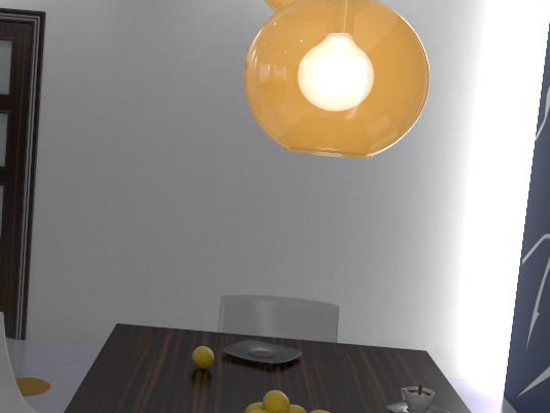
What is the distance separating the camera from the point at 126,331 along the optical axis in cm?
319

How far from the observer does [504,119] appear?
568 centimetres

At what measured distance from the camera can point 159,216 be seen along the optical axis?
5.68 metres

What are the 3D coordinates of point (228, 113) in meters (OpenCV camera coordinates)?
(-0.29, -0.57, 5.62)

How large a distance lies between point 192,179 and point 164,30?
0.93 metres

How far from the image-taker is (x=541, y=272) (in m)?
5.08

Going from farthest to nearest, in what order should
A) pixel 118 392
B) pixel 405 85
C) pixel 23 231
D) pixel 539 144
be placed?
pixel 23 231 → pixel 539 144 → pixel 118 392 → pixel 405 85

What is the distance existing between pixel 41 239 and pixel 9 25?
134 centimetres

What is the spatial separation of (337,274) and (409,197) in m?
0.66

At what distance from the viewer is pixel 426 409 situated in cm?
256

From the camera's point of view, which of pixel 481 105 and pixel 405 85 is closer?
pixel 405 85

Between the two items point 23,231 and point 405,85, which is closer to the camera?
point 405,85

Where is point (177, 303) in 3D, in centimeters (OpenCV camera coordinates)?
(-62, 61, 575)

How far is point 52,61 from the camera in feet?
18.2

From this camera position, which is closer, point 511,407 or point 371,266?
point 511,407

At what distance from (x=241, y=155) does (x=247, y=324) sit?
1964mm

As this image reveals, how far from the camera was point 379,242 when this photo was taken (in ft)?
18.8

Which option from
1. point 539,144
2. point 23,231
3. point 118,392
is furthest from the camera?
point 23,231

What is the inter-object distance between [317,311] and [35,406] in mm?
1654

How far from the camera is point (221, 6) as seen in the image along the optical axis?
5.55 metres

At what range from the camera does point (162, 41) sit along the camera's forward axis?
5.56 m

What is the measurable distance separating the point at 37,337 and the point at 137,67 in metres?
1.82

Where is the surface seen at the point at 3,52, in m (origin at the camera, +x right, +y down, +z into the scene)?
(-1.68, -0.96, 5.57)
